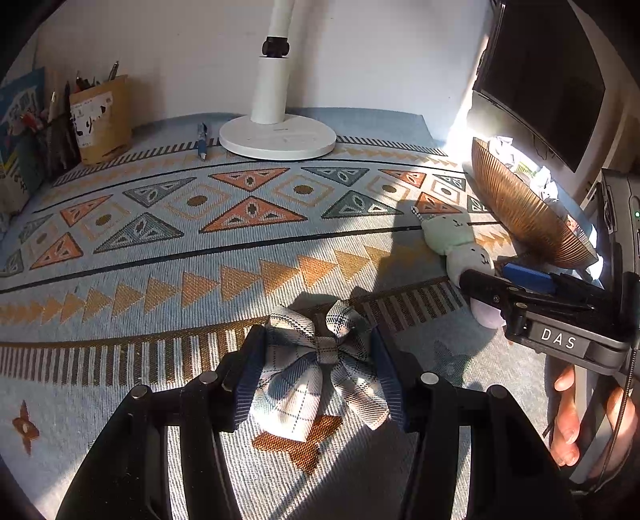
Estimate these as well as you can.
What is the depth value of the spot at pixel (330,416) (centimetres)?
Roughly 10.7 cm.
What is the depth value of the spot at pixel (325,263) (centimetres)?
Roughly 17.2 cm.
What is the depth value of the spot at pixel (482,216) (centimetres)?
Roughly 27.1 cm.
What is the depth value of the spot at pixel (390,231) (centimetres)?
Roughly 20.8 cm.
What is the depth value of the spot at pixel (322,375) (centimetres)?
Roughly 11.3 cm.
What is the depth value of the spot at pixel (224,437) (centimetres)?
Roughly 9.1 cm.
